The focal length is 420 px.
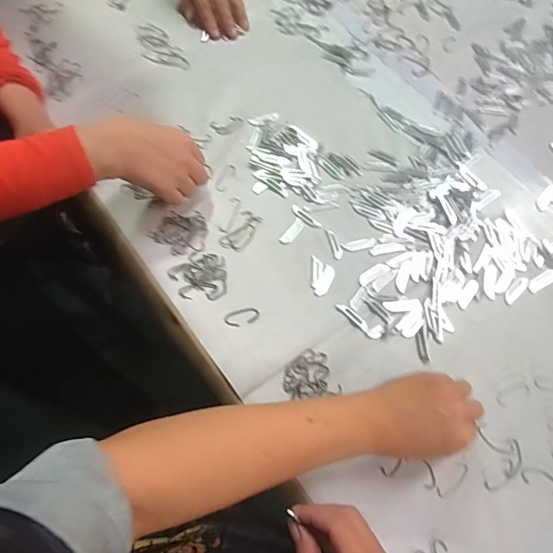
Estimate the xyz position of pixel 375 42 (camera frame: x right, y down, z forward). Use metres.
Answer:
(0.146, -0.341, 0.663)

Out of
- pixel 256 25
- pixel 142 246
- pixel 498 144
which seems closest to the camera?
pixel 142 246

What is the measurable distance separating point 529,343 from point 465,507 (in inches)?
7.64

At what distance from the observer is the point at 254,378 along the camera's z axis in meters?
0.436

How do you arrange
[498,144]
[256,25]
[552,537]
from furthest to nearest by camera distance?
[256,25], [498,144], [552,537]

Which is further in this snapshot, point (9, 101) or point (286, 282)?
point (9, 101)

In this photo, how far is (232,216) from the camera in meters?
0.533

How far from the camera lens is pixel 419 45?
66.0 centimetres

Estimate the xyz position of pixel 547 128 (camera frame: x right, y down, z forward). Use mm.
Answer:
(370, -198, 599)

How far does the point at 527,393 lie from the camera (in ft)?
1.420

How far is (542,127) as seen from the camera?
0.599m

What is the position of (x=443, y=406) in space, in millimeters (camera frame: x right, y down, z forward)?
(138, 109, 341)

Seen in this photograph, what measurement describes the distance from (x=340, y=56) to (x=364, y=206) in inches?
10.25

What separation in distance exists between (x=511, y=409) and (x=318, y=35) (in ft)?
1.907

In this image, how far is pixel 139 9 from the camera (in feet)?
2.245

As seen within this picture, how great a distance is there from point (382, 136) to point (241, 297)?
29.2 cm

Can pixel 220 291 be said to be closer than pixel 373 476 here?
No

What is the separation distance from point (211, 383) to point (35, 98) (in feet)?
1.443

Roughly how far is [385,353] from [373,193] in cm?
20.4

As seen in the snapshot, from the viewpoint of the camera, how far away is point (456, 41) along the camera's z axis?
66.2 centimetres

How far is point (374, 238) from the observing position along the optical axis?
516mm

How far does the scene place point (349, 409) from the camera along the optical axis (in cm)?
32.8
